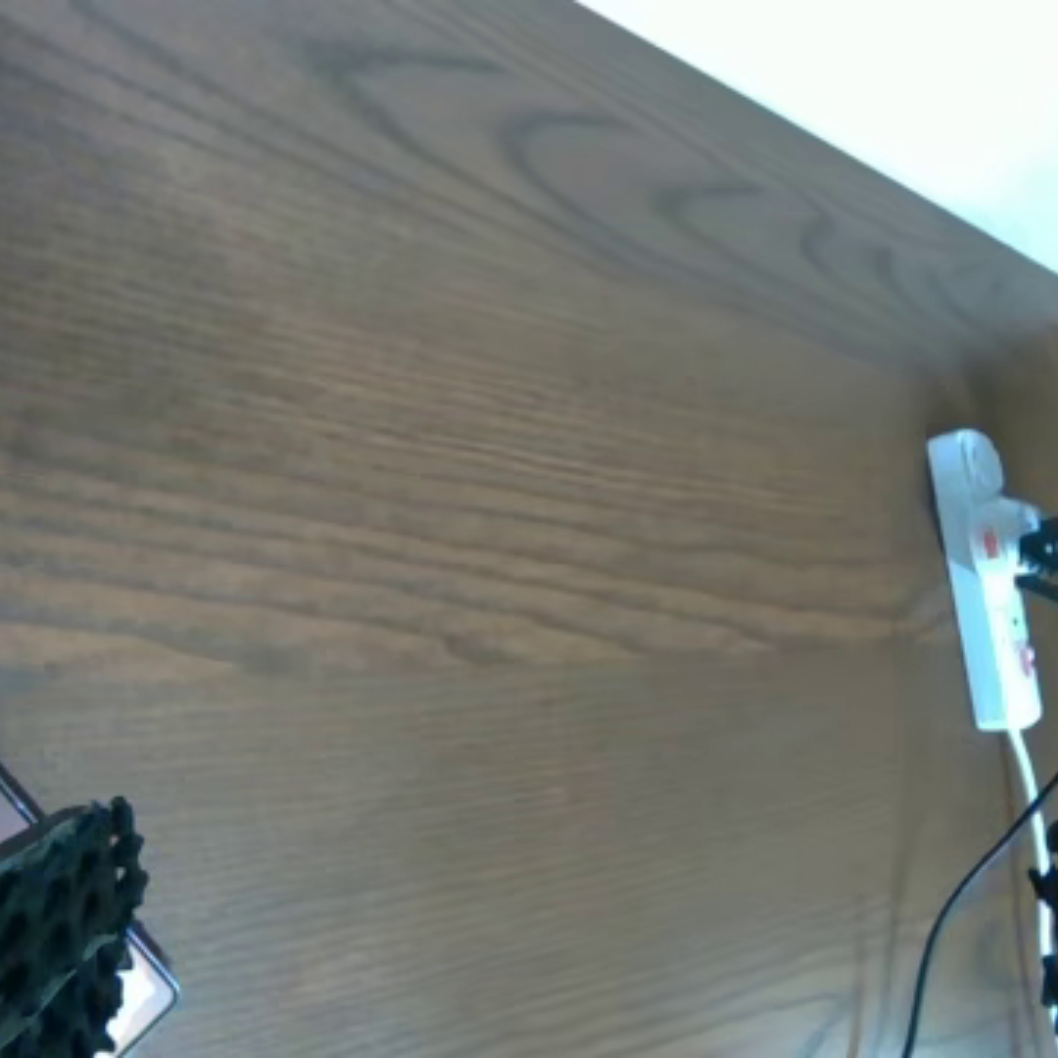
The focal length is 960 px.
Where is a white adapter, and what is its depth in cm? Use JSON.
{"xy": [991, 518], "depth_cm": 63.7}
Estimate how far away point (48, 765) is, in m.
0.273
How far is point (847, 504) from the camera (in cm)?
59.6
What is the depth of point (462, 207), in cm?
42.9
